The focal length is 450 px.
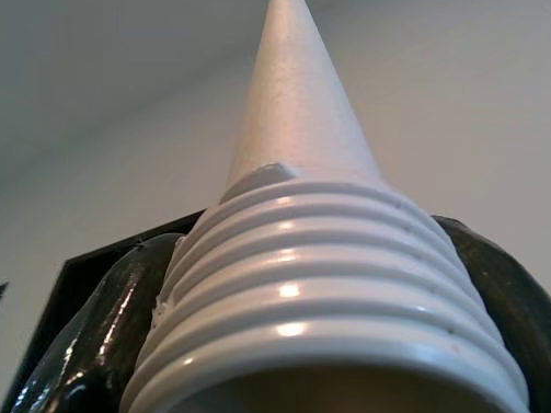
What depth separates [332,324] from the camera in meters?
0.05

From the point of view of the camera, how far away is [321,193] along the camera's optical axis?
6.1 centimetres

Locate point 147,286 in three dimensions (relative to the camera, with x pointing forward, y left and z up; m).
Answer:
(0.067, 0.020, -0.012)

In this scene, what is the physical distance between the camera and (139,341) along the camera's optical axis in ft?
0.20

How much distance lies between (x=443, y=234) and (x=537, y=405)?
0.99 inches

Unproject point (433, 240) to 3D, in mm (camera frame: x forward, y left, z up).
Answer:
(63, -22, -5)

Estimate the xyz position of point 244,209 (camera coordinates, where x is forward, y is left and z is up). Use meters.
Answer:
(0.061, 0.004, 0.000)

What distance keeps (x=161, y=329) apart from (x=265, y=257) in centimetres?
1.6

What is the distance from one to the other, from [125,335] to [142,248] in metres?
0.02

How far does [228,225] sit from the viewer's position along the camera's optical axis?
5.9 centimetres

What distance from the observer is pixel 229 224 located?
5.9 centimetres

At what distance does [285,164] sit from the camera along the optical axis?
0.07 m

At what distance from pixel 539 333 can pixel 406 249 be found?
22 mm

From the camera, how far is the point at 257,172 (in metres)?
0.07

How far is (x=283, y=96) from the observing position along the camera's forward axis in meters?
0.08

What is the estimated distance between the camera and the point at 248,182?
2.60 inches
